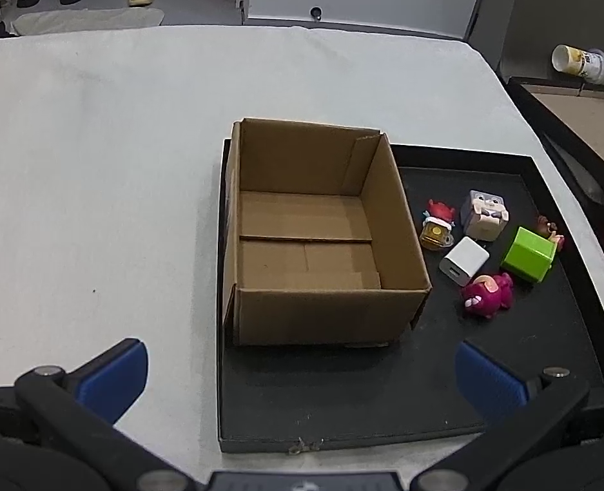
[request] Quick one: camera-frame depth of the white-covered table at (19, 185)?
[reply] roughly 19.5 in
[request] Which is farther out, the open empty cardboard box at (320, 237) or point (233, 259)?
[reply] the open empty cardboard box at (320, 237)
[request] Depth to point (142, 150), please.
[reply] roughly 21.9 in
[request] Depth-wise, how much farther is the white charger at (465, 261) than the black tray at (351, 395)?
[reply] roughly 3.3 in
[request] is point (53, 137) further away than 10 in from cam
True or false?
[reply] true
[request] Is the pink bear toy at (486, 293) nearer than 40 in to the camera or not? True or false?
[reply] true
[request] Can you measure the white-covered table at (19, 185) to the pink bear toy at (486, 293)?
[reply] roughly 20.7 in
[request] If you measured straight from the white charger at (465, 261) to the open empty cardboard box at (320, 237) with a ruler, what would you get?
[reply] roughly 6.0 in
